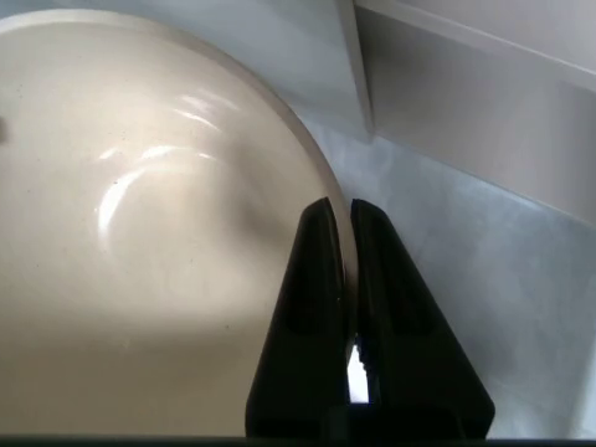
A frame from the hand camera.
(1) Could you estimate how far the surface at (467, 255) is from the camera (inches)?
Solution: 23.2 in
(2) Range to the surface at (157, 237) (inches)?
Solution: 7.7 in
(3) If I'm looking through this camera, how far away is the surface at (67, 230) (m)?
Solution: 0.195 m
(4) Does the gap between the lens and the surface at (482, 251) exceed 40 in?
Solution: no
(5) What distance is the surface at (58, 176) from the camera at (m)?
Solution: 0.188 m
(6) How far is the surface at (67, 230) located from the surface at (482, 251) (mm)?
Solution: 545 mm
